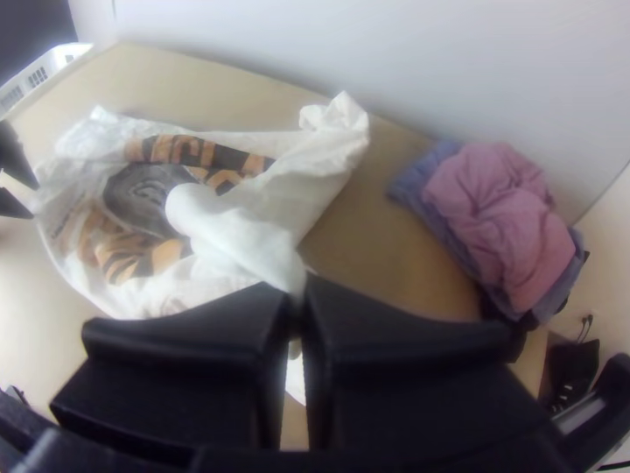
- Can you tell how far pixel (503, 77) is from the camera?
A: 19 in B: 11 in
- A
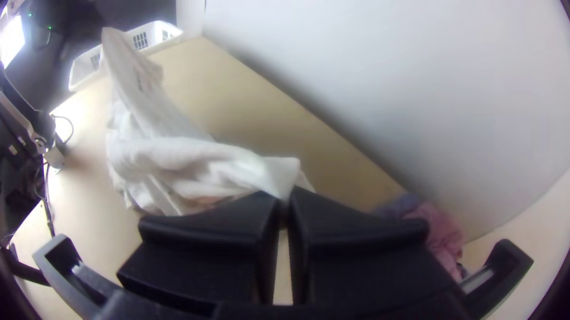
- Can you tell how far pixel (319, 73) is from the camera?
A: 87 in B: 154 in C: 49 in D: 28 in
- D
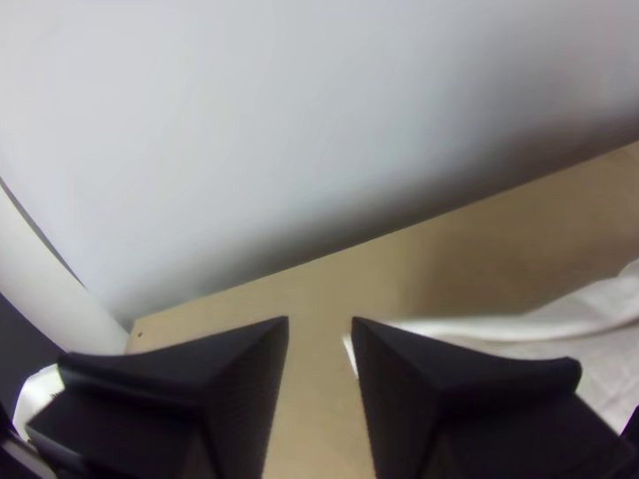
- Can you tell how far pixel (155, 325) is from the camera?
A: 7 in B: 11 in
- B
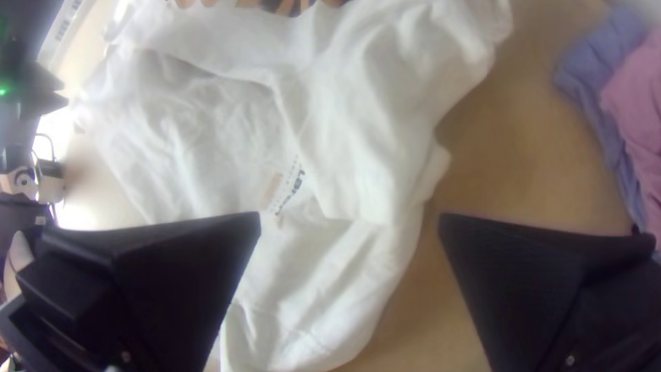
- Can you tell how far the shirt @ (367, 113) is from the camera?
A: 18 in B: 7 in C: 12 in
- B
